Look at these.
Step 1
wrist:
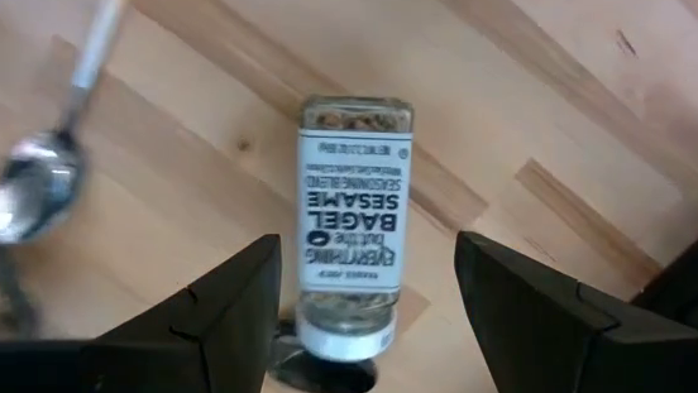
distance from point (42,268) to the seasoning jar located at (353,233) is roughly 7 inches
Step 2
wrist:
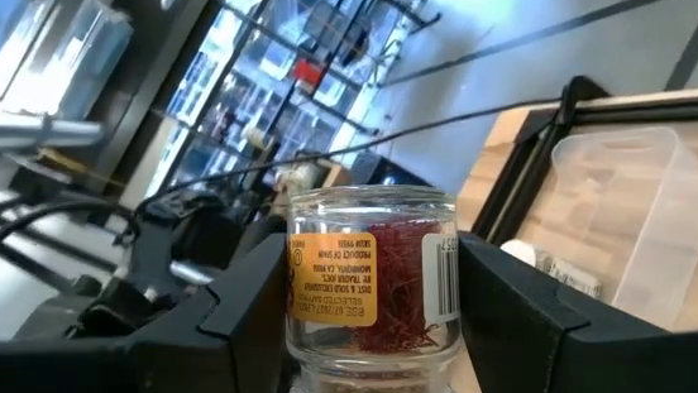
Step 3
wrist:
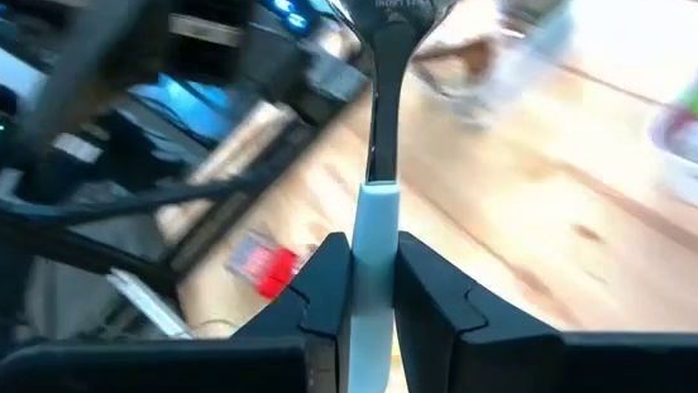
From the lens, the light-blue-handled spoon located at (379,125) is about 4 inches away.
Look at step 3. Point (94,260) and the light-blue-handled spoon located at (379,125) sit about 23 inches from each other.
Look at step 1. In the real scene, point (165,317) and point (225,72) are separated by 6 inches, point to point.
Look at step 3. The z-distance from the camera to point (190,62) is 8 inches.
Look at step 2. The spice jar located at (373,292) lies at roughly 3 inches from the camera.
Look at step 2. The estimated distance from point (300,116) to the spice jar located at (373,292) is 157 inches.
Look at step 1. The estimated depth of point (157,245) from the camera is 8 inches.
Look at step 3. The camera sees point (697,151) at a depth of 11 inches.
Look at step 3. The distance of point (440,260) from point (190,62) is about 7 inches.
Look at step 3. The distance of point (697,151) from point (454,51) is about 8 inches.
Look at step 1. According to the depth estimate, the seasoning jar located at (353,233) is 6 inches from the camera.
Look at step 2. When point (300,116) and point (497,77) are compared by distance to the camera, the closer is point (497,77).
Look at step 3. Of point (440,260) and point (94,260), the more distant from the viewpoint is point (94,260).
